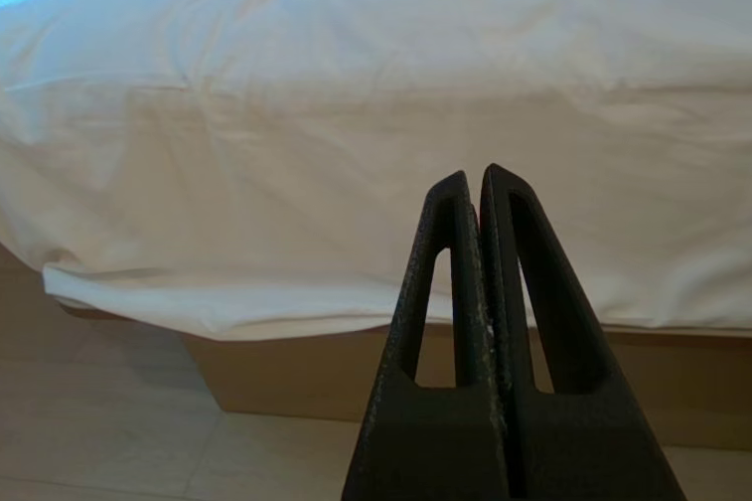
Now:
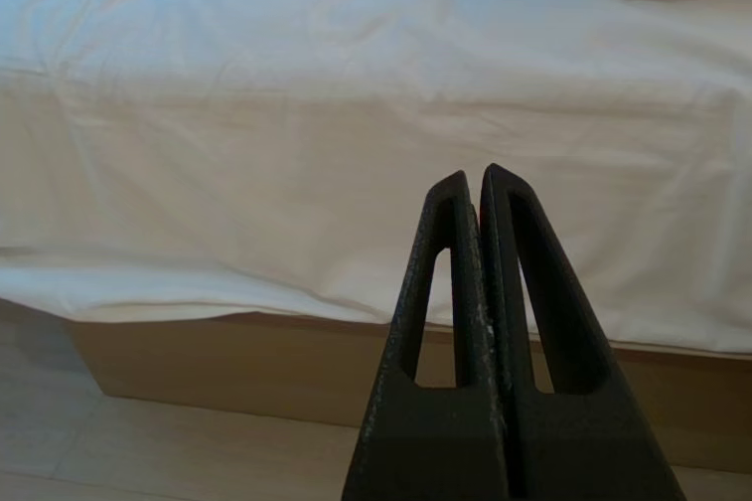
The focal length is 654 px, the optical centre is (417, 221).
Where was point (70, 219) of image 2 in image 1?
[209, 237]
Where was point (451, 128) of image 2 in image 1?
[632, 117]
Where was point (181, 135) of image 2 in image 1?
[334, 143]
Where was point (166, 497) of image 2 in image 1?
out of view
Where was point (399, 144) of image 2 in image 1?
[574, 138]
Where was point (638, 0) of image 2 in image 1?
out of view
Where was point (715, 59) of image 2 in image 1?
out of view
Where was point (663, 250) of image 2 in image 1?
out of view
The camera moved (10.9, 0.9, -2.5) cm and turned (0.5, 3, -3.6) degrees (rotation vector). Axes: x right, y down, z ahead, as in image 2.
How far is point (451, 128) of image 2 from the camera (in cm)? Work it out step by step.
Same point in image 1: (632, 117)
Lens distortion: small
With the camera's turn undone = (632, 117) rotated by (-0.5, -3, 3.6) degrees = (600, 137)
Disparity in x = 600 − 451 = 149 px
Pixels from centre = 600 − 417 = 183 px
Depth = (focal length × move right − pixels from centre × move ahead) / disparity = (654 × 10.9 − 183 × (-2.5)) / 149 = (7128.6 − (-457.5)) / 149 = 7586.1 / 149 = 50.9 cm
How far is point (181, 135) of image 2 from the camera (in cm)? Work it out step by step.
Same point in image 1: (334, 143)
Lens distortion: small
With the camera's turn undone = (334, 143) rotated by (-0.5, -3, 3.6) degrees = (304, 142)
Disparity in x = 304 − 181 = 123 px
Pixels from centre = 304 − 417 = -113 px
Depth = (focal length × move right − pixels from centre × move ahead) / disparity = (654 × 10.9 − (-113) × (-2.5)) / 123 = (7128.6 − 282.5) / 123 = 6846.1 / 123 = 55.7 cm
